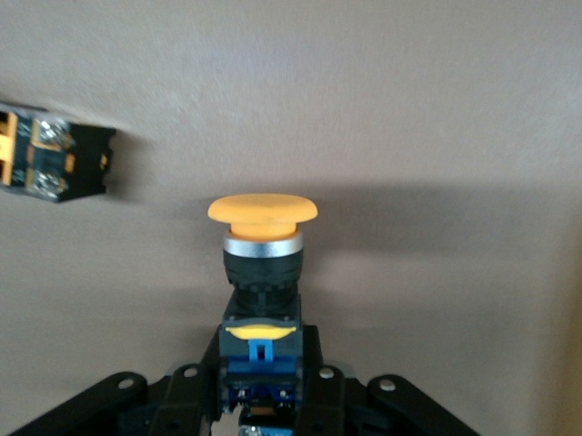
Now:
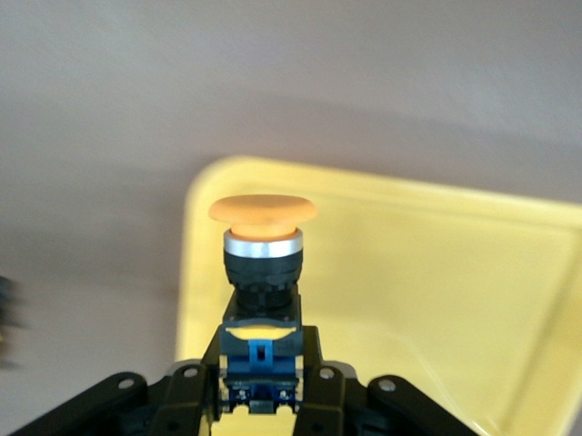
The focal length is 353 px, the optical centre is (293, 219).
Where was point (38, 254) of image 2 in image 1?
[372, 347]
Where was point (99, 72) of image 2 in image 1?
[486, 60]
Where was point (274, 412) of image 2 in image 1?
moved
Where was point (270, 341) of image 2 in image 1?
moved
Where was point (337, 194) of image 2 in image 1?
out of view
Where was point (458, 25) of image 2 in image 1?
out of view
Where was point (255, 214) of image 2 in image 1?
moved
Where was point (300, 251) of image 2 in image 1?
moved
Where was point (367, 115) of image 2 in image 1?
out of view
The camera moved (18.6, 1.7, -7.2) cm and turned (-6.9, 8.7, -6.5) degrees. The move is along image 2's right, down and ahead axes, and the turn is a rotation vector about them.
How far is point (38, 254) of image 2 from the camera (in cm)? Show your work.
In image 1: (372, 347)
Lens distortion: small
With the camera's turn undone = (372, 347) rotated by (6.9, -8.7, 6.5) degrees = (304, 303)
Disparity in x = 304 - 38 = 266 px
Pixels from centre = 304 - 293 = 11 px
Depth = (focal length * move right - pixels from centre * move ahead) / disparity = (353 * 18.6 - 11 * (-7.2)) / 266 = (6565.8 - (-79.2)) / 266 = 6645 / 266 = 25.0 cm
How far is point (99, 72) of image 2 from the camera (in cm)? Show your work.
In image 1: (486, 60)
Lens distortion: small
With the camera's turn undone = (486, 60) rotated by (6.9, -8.7, 6.5) degrees = (448, 40)
Disparity in x = 448 - 99 = 349 px
Pixels from centre = 448 - 293 = 155 px
Depth = (focal length * move right - pixels from centre * move ahead) / disparity = (353 * 18.6 - 155 * (-7.2)) / 349 = (6565.8 - (-1116)) / 349 = 7681.8 / 349 = 22.0 cm
